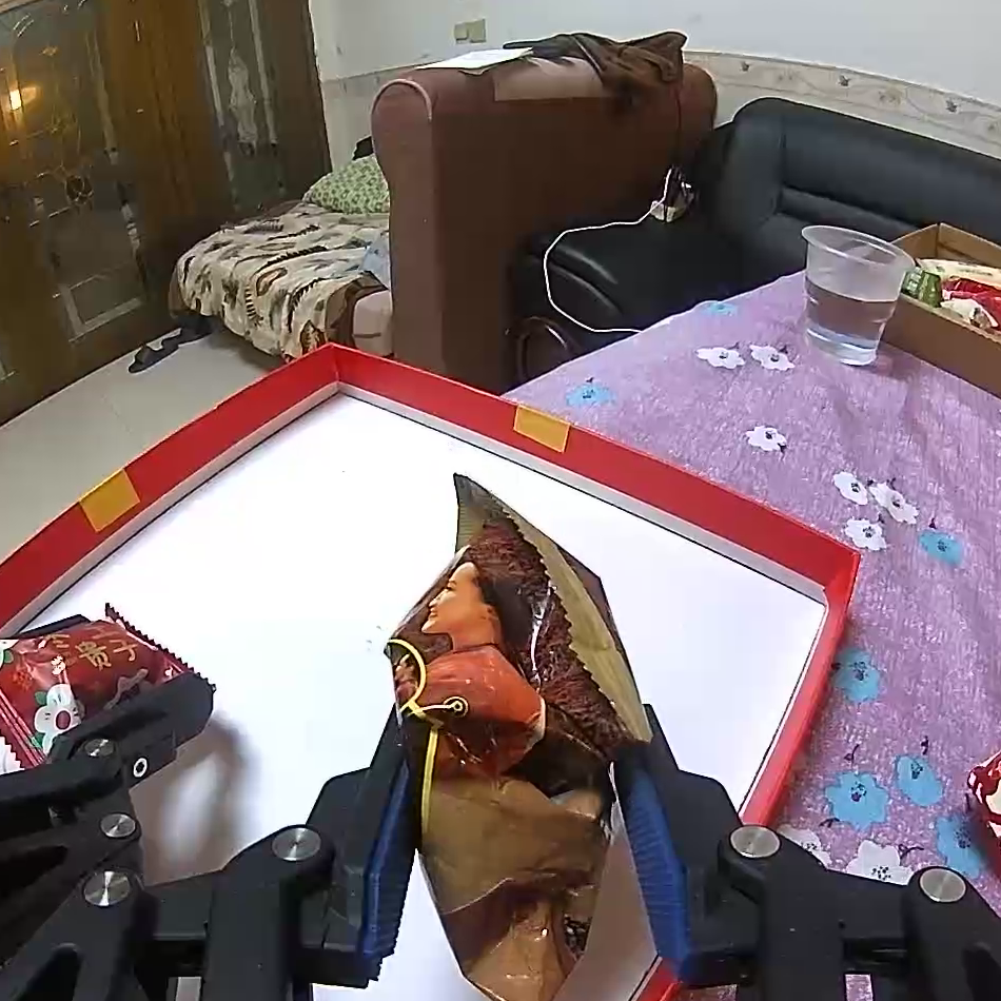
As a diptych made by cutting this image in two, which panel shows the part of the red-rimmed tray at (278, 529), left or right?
left
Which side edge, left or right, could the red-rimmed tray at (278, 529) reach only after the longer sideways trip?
right
